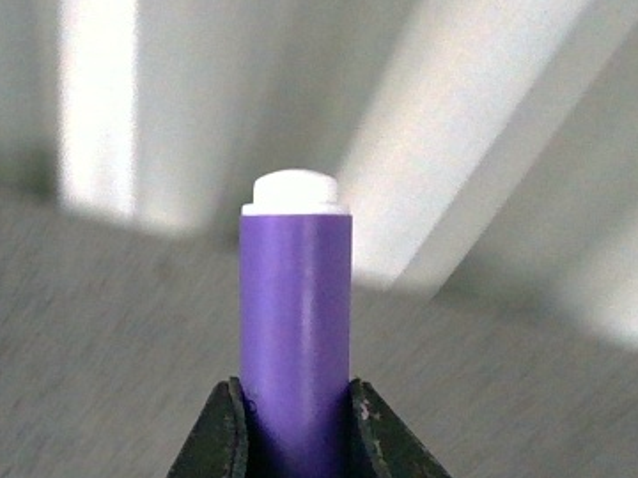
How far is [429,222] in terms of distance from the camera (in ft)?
1.209

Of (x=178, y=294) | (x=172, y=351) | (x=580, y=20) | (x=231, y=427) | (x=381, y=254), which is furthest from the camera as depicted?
(x=381, y=254)

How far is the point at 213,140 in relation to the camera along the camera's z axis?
355 mm

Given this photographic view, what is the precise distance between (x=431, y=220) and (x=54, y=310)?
19.4cm

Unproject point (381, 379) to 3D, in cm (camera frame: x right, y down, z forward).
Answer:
(3.1, 7.2, 36.7)

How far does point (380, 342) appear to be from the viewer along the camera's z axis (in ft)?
1.255

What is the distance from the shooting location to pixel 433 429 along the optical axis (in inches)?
14.05

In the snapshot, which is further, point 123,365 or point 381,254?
point 381,254

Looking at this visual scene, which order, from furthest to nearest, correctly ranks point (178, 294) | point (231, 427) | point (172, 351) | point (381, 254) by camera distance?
1. point (381, 254)
2. point (178, 294)
3. point (172, 351)
4. point (231, 427)

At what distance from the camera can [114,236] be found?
0.375 metres

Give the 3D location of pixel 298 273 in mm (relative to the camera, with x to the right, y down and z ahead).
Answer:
(-3, 4, 91)

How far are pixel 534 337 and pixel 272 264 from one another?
0.357 m

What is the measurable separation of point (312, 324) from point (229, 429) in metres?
0.017

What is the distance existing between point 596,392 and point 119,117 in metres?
0.293

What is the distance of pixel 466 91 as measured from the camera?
0.299 m

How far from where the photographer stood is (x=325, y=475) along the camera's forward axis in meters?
0.089

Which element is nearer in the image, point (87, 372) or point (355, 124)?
point (87, 372)

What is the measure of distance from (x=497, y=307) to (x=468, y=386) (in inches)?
2.60

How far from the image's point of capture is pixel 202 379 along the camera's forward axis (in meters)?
0.335

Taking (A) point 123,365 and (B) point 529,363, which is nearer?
(A) point 123,365

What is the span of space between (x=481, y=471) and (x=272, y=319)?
11.41 inches

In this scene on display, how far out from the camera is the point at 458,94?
0.988ft

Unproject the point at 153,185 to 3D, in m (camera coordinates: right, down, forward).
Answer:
(-0.087, -0.028, 0.363)
